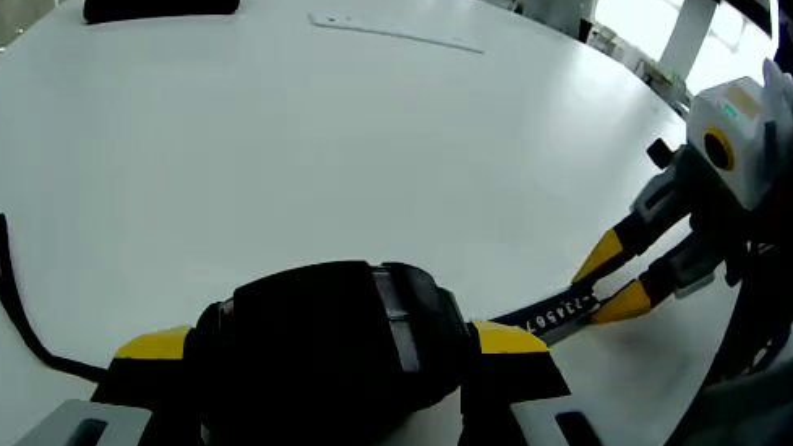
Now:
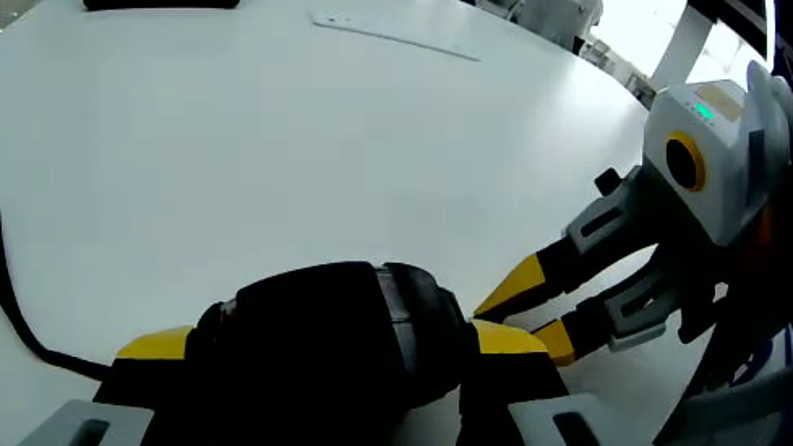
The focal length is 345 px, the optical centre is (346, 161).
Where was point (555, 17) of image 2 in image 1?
[559, 4]
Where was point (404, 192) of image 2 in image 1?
[411, 187]
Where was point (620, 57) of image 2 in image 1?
[627, 43]
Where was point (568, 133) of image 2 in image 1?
[577, 121]
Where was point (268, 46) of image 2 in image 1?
[269, 48]
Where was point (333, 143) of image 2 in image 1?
[337, 142]
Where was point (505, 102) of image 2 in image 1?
[511, 93]
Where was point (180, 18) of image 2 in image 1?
[181, 26]
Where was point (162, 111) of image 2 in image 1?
[165, 118]
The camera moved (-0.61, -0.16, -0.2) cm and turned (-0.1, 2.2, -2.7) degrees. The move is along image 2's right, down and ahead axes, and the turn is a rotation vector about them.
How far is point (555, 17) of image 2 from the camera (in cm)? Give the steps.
Match in image 1: (559, 4)
Lens distortion: too large to triangulate
Estimated depth ≈ 150.1 cm
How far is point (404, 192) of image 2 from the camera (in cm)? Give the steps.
Match in image 1: (411, 187)
Lens distortion: small
Without the rotation = (411, 187) rotated by (0.1, -2.2, 2.7) degrees = (396, 189)
Disparity in x = 396 - 404 = -8 px, too small to triangulate
Estimated depth ≈ 23.5 cm
